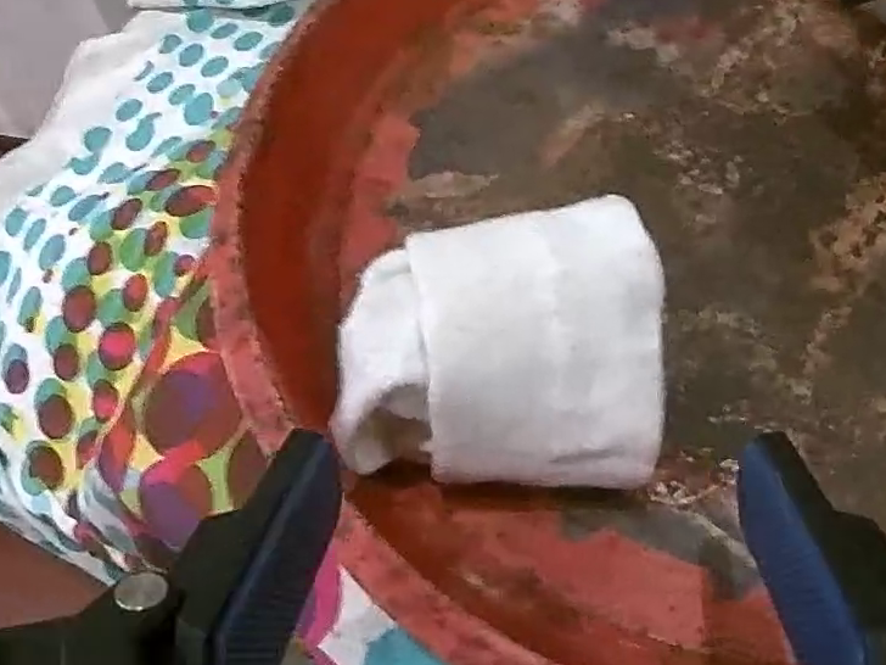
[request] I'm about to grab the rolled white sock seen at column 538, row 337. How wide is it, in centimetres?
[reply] roughly 6.4 cm
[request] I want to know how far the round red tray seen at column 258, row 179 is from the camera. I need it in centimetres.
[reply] roughly 19.4 cm
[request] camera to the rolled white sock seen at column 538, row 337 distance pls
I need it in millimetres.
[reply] roughly 142 mm
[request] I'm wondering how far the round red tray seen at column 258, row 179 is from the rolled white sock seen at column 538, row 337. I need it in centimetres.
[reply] roughly 9.8 cm
